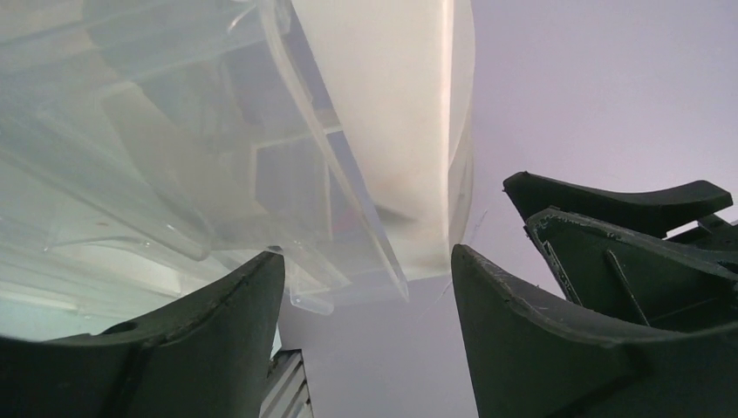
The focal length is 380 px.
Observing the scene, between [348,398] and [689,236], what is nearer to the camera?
[689,236]

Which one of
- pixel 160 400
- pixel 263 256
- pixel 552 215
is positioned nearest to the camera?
pixel 160 400

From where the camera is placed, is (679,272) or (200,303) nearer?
(200,303)

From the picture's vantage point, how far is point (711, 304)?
0.528 ft

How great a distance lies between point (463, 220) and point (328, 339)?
26.8 centimetres

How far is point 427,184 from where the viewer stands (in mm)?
136

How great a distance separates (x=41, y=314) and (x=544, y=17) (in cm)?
60.9

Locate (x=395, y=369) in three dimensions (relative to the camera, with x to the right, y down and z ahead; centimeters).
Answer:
(3.9, 23.8, 55.4)

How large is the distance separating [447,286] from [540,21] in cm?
38.9

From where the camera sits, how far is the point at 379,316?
0.553 metres

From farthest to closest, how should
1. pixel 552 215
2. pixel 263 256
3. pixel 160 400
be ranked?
pixel 552 215, pixel 263 256, pixel 160 400

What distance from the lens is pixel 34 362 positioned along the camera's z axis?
0.139 ft

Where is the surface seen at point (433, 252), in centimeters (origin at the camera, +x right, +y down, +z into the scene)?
(3.1, 2.1, 18.1)

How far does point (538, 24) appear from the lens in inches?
20.04

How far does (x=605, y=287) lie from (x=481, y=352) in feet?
0.303

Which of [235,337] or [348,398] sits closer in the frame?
[235,337]

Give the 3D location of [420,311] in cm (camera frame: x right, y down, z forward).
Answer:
(7.6, 14.9, 54.6)

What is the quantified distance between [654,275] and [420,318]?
410mm

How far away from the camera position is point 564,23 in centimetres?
50.5

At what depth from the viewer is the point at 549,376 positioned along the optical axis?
68mm

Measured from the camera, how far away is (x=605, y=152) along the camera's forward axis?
507mm

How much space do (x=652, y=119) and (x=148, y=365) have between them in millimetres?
623

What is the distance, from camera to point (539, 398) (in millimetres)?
72
